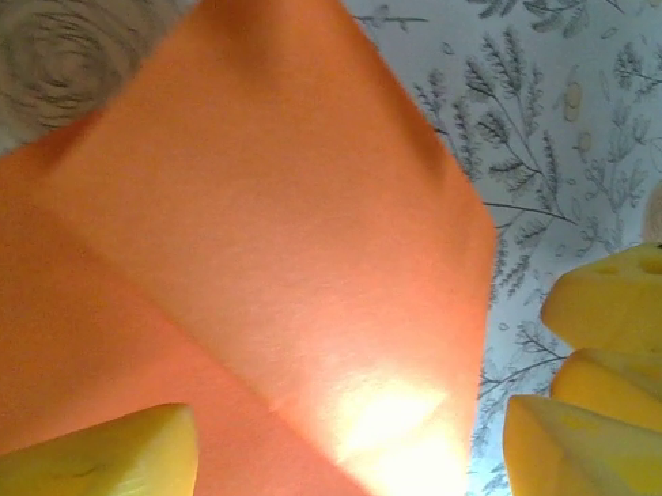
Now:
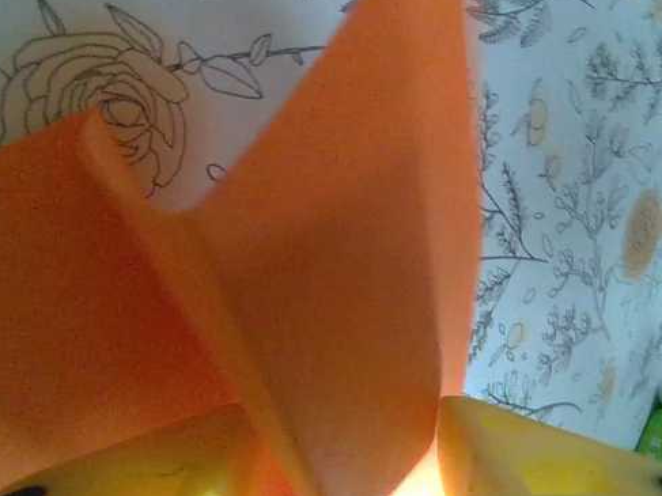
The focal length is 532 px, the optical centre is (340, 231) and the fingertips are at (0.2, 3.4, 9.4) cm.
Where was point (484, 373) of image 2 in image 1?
[519, 311]
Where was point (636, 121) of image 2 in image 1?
[657, 115]
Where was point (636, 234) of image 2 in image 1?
[654, 217]
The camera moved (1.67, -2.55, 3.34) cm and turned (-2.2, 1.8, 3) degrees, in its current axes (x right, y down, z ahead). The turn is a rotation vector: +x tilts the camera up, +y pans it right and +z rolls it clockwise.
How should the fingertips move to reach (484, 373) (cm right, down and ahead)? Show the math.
Match in image 1: (519, 311)
Lens distortion: small
Corrected for the turn = (519, 311) rotated by (2.2, -1.8, -3) degrees = (503, 281)
Parallax in y = 281 - 373 = -92 px
Pixels from centre = 281 - 231 = 50 px
Depth = (focal length * move down - pixels from centre * move ahead) / parallax = (532 * (-2.55) - 50 * 3.34) / (-92) = (-1356.6 - 167) / (-92) = -1523.6 / (-92) = 16.6 cm
Right of the camera = (x - centre x) * depth / focal length = (484 - 340) * 16.6 / 532 = 4.5 cm
Down from the camera = (y - centre y) * depth / focal length = (373 - 231) * 16.6 / 532 = 4.4 cm
Offset = (right, down, depth) - fingertips = (4.5, 4.4, 16.6) - (0.2, 3.4, 9.4) = (4.3, 1.0, 7.2) cm
Is that point where the fingertips would close? no
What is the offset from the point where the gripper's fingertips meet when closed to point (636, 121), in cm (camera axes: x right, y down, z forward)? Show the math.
Match in image 1: (657, 115)
Lens distortion: small
Corrected for the turn = (657, 115) rotated by (2.2, -1.8, -3) degrees = (631, 80)
Parallax in y = 80 - 121 = -41 px
Pixels from centre = 80 - 231 = -151 px
Depth = (focal length * move down - pixels from centre * move ahead) / parallax = (532 * (-2.55) - (-151) * 3.34) / (-41) = (-1356.6 - (-504.34)) / (-41) = -852.26 / (-41) = 20.8 cm
Right of the camera: about 11.7 cm
Down from the camera: about -4.4 cm
Offset = (right, down, depth) - fingertips = (11.7, -4.4, 20.8) - (0.2, 3.4, 9.4) = (11.5, -7.8, 11.4) cm
Is that point where the fingertips would close? no
